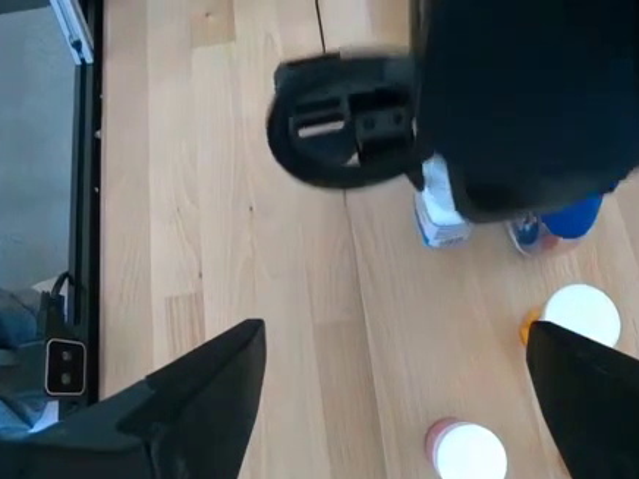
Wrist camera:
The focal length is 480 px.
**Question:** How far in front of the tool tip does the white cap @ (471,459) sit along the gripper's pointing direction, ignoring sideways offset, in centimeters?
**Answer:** 11 centimeters.

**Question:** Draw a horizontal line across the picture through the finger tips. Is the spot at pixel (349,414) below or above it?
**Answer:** Below.

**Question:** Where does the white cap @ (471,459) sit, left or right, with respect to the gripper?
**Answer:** Right.

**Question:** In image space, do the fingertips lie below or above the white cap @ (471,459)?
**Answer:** Above.

